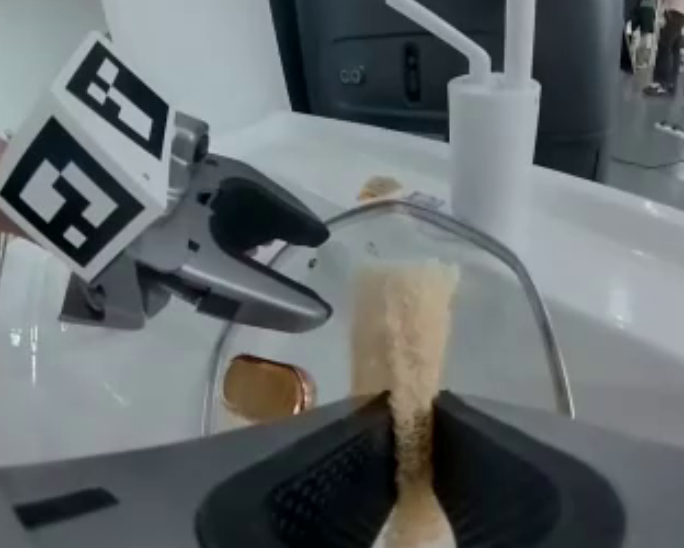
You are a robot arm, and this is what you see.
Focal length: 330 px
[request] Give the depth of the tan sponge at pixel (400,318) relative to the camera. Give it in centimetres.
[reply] Roughly 10.2 cm from the viewpoint.
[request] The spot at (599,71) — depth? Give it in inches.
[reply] It's 11.6 in away.
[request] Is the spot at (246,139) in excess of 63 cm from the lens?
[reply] no
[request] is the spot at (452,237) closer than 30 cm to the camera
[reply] yes
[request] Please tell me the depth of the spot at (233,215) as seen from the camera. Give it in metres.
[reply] The depth is 0.243 m.
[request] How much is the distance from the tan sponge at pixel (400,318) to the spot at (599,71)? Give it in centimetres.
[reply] Best guess: 46.0 cm.
